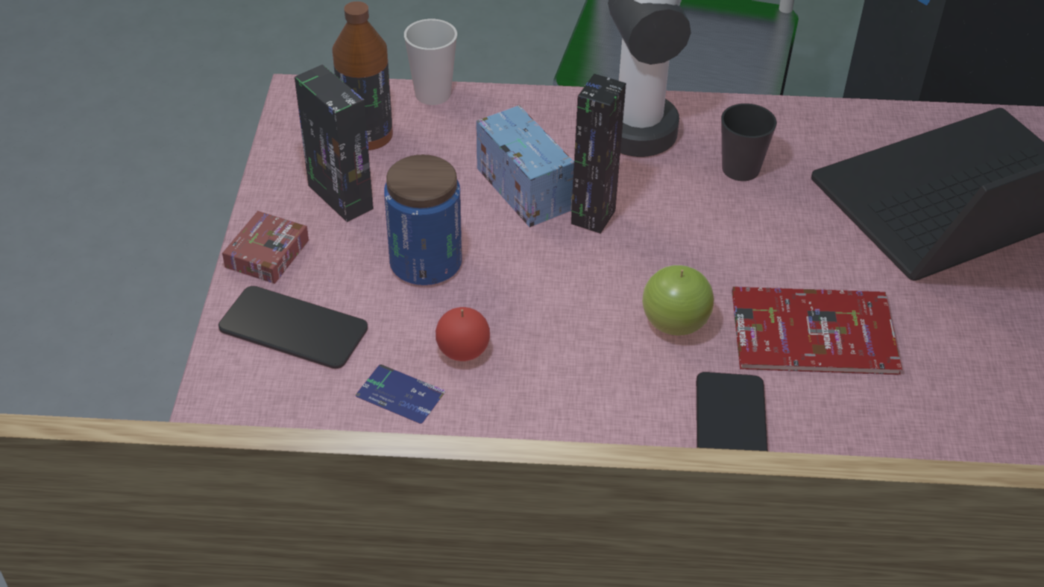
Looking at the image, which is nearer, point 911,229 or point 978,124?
point 911,229

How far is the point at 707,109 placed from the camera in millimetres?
1877

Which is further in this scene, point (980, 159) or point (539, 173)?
point (980, 159)

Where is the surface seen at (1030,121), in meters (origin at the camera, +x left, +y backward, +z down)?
(-0.695, -1.868, -0.235)

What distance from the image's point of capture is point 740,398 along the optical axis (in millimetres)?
1503

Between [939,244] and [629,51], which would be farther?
[629,51]

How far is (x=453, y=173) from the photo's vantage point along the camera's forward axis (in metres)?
1.56

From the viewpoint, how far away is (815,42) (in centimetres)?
354.9

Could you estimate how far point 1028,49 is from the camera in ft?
7.64

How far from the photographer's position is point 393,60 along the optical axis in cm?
346.9

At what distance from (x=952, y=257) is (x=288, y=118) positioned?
34.66 inches

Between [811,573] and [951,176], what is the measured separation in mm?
903

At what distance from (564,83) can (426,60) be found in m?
0.87

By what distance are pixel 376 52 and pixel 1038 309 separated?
2.825ft

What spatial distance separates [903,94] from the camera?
252.7 cm

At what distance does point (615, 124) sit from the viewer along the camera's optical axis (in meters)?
1.60

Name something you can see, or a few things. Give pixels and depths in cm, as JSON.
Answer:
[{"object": "jar", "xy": [423, 219], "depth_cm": 154.8}, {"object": "box", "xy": [335, 142], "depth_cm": 162.2}]

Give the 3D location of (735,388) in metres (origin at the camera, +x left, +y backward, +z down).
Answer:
(-0.236, -1.513, 0.105)
